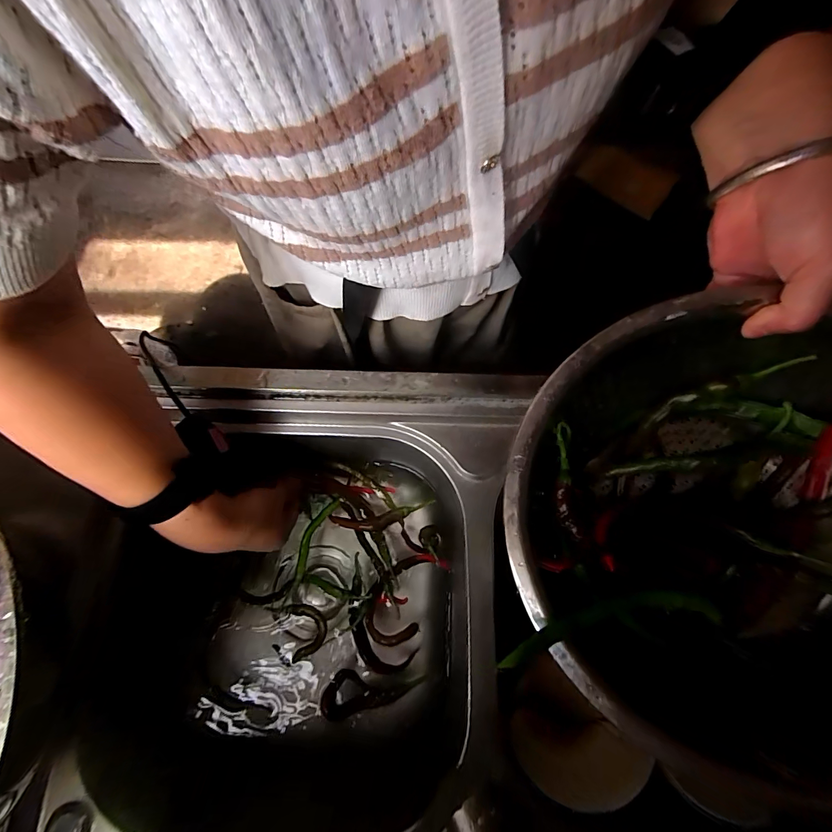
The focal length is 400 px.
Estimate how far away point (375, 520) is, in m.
0.482
